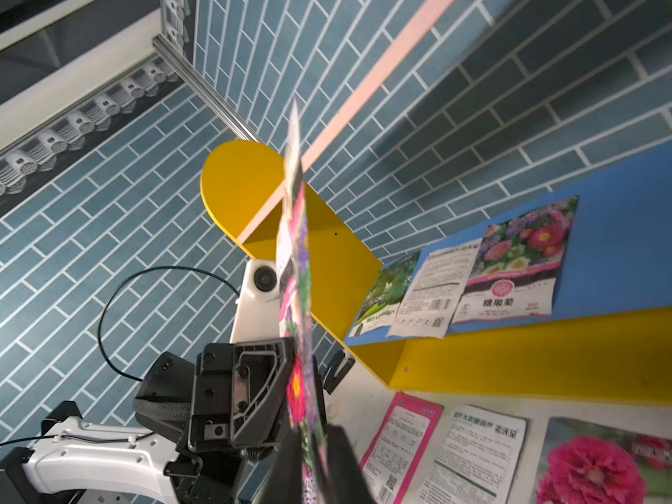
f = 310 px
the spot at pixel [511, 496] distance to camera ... 356 millimetres
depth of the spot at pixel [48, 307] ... 609 millimetres
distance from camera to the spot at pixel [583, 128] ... 488 millimetres
